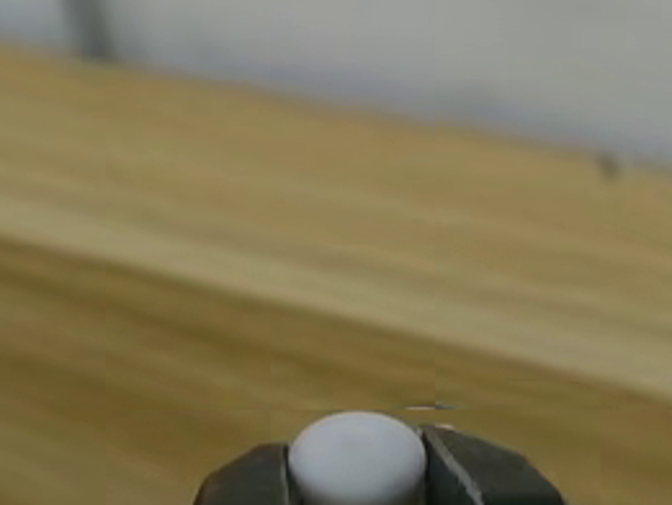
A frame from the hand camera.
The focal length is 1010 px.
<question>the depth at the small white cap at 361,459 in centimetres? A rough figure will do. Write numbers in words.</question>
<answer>nine centimetres</answer>
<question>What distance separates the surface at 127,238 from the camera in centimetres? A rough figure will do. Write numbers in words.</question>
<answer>twenty-two centimetres</answer>
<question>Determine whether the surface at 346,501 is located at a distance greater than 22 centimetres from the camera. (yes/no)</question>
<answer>no</answer>
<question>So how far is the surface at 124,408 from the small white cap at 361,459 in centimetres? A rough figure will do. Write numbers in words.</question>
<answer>ten centimetres</answer>
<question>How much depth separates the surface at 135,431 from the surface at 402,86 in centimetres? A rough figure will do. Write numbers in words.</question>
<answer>seven centimetres</answer>
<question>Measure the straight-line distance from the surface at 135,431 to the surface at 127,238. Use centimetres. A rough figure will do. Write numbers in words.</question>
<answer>five centimetres</answer>
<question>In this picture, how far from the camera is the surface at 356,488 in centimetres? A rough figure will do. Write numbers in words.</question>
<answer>nine centimetres</answer>
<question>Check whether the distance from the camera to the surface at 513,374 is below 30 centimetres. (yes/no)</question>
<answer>yes</answer>
